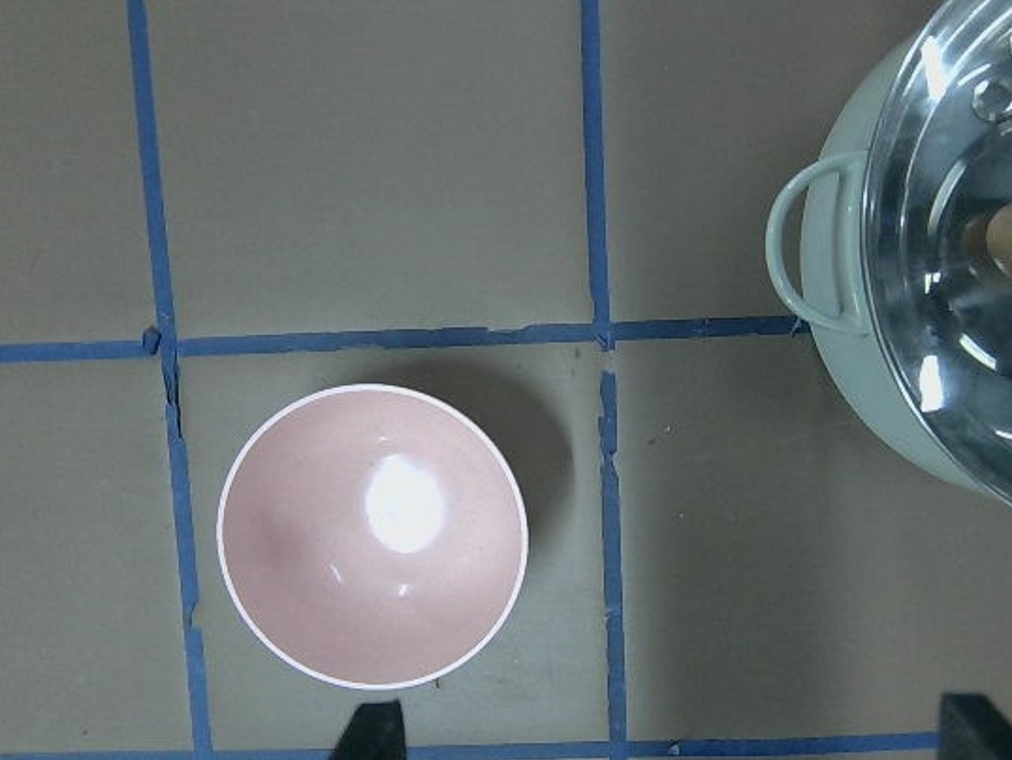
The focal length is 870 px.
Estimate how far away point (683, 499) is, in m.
0.478
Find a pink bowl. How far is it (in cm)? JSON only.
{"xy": [373, 537], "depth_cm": 47.5}
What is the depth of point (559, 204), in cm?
46.3
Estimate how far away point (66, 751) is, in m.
0.502
